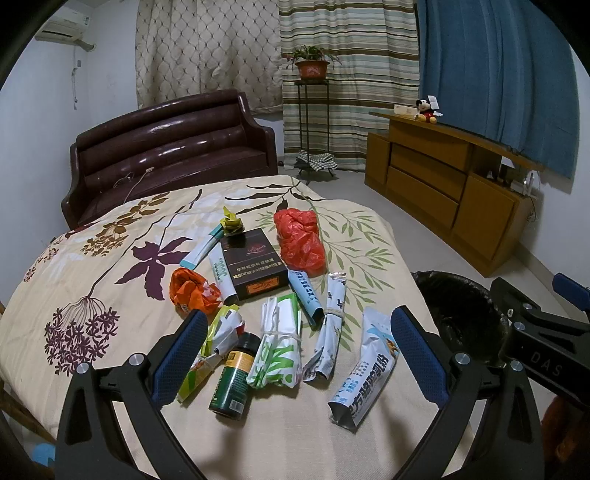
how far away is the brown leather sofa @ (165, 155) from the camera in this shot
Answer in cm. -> 164.7 centimetres
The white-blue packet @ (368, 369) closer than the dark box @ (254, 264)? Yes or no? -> Yes
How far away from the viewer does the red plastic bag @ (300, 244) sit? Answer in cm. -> 24.4 centimetres
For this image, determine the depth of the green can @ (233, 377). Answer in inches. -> 5.3 inches
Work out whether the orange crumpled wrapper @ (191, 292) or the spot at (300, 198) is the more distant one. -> The spot at (300, 198)
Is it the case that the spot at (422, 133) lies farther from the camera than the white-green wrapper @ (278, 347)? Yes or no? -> Yes
